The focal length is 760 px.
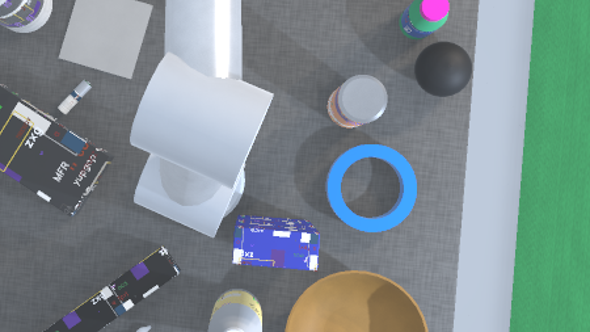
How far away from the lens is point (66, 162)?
0.914 metres

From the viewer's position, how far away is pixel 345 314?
96.9cm

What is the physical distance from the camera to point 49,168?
0.913 meters

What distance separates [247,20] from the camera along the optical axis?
37.91 inches
